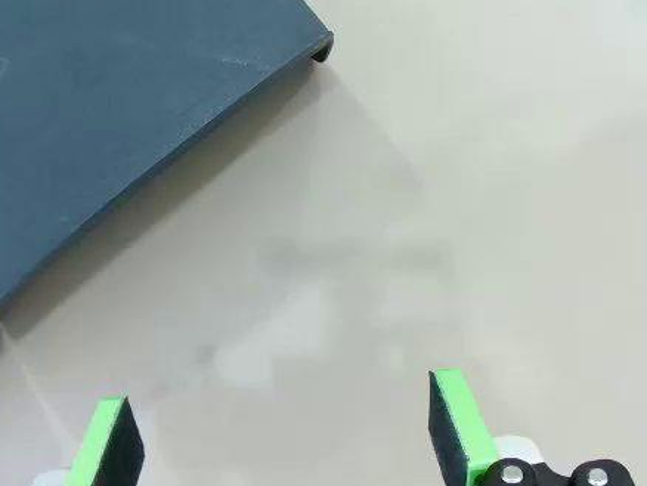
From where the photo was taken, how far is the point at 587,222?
0.24 m

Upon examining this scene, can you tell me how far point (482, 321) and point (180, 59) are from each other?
0.17 m

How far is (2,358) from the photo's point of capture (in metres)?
0.25

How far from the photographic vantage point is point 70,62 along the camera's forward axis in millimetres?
189

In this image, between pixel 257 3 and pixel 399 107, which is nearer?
pixel 257 3

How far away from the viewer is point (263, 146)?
255 millimetres

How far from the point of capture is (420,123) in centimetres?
25.1

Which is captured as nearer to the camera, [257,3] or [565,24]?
[257,3]

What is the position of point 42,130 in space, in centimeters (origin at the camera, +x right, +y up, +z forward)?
(-11.1, 4.5, 19.1)

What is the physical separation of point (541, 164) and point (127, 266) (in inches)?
8.22

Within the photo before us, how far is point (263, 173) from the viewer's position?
254mm

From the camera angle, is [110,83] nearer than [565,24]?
Yes

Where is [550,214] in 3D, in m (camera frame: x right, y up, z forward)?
(0.109, 0.013, 0.242)

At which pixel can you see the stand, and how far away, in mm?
[22, 104], 189 mm

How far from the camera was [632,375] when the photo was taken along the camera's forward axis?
0.23 m

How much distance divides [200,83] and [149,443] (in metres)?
0.17

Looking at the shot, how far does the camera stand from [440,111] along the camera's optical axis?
0.823ft

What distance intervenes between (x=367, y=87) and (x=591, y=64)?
121 mm
